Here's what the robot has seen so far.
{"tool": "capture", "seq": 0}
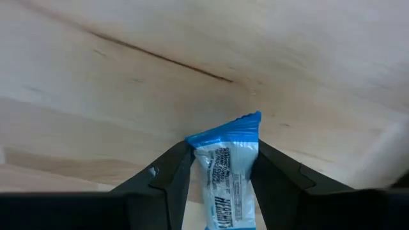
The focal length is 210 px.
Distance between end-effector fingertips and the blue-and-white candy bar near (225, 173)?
About 1.8 centimeters

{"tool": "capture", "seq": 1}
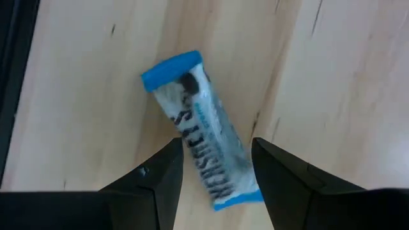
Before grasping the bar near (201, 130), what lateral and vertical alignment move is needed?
1.1 centimeters left, 1.2 centimeters up

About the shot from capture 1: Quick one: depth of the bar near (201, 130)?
About 10.3 centimeters

